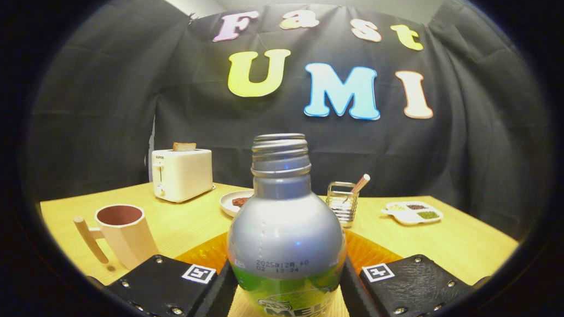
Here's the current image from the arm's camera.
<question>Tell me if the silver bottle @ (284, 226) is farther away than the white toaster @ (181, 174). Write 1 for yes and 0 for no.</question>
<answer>0</answer>
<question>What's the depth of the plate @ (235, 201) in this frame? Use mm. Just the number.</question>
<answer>461</answer>
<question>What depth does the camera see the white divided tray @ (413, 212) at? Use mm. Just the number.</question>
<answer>373</answer>
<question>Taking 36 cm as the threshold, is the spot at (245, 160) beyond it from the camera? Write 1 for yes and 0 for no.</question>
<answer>1</answer>
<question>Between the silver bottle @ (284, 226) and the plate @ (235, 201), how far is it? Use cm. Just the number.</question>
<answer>41.9</answer>
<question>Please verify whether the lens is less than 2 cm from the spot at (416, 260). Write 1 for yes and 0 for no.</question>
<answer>0</answer>
